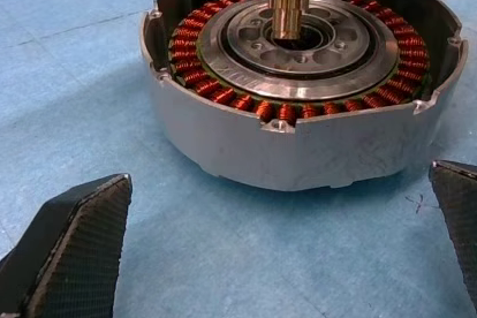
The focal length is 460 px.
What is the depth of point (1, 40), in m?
0.186
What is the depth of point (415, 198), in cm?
12.4
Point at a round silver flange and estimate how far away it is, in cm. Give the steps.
Location: (346, 52)
Endpoints: (199, 48), (396, 48)
Size in pixels = 396 - 199 = 197 px
Physical size: about 5.8 cm
Distance from the camera = focal length * physical size / size in pixels = 460 * 5.8 / 197 = 13.5 cm
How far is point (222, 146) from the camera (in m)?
0.112
